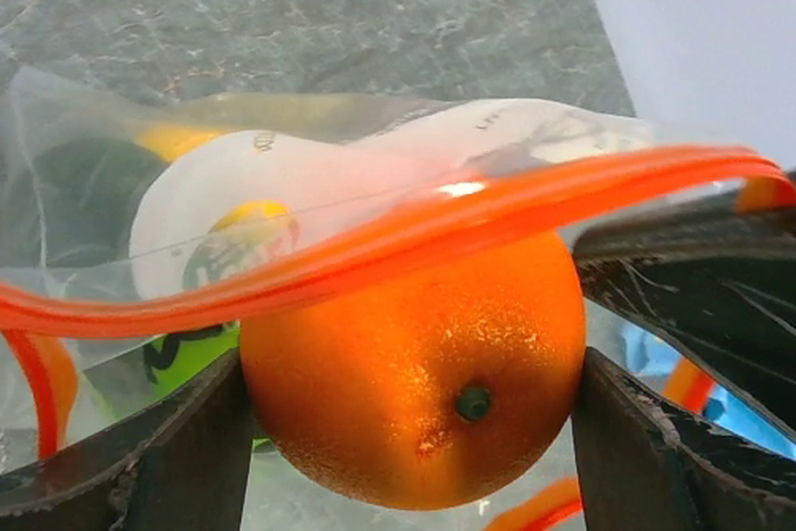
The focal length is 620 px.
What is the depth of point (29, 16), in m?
0.283
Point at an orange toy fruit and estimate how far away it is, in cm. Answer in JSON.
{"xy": [415, 369], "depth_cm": 10.8}
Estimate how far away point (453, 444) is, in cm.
11.4
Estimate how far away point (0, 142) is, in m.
0.264
